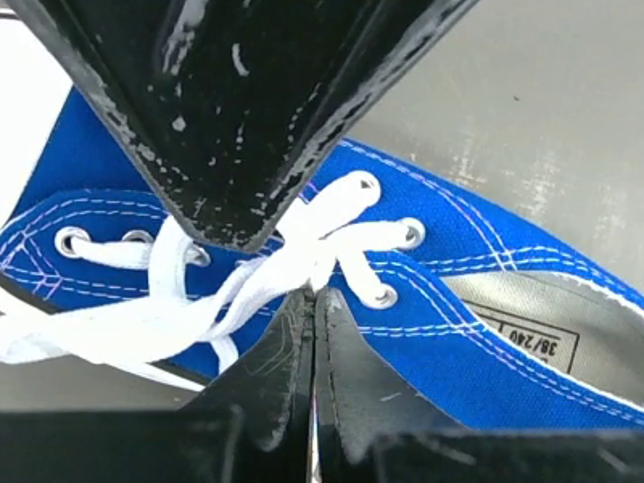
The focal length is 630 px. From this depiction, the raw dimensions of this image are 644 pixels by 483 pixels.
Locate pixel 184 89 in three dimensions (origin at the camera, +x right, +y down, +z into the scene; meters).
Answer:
(-0.017, -0.019, 0.076)

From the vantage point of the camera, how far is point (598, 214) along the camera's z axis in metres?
0.230

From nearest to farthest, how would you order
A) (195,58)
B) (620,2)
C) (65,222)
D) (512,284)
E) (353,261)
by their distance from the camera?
(195,58), (353,261), (65,222), (512,284), (620,2)

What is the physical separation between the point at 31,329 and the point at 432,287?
0.357ft

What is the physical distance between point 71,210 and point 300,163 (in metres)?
0.104

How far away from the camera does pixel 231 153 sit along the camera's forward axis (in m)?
0.084

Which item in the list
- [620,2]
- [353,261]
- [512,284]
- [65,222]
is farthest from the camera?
[620,2]

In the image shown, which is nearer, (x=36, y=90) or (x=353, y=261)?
(x=353, y=261)

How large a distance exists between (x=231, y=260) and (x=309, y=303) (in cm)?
4.0

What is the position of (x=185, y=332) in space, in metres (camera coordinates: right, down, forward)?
(-0.034, 0.022, 0.156)

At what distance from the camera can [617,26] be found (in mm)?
241

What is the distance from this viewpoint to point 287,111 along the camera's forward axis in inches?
3.13

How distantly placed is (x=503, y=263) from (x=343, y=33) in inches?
3.87

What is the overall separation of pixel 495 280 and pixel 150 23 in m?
0.155

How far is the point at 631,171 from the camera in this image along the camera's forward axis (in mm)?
234

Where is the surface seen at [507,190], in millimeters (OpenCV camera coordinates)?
(67, -18, 227)

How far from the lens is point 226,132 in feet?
0.267

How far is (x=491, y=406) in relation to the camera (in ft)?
0.576

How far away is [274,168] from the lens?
3.41 inches

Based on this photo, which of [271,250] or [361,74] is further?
[271,250]

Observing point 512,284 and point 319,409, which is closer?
point 319,409

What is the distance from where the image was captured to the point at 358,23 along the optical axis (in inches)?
2.77

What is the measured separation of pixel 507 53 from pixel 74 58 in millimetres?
197
